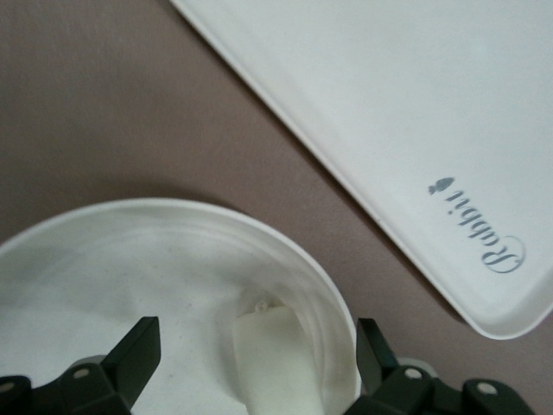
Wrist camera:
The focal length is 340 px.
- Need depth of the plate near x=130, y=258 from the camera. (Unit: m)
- 0.156 m from the camera.
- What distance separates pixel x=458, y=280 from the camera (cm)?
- 20.4 cm, roughly.
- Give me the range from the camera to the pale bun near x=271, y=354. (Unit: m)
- The depth is 0.154 m.
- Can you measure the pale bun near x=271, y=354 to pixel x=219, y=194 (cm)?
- They're about 8.0 cm apart.
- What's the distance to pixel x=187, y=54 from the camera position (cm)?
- I'd estimate 15.4 cm.
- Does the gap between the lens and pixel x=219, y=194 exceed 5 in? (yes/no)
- yes
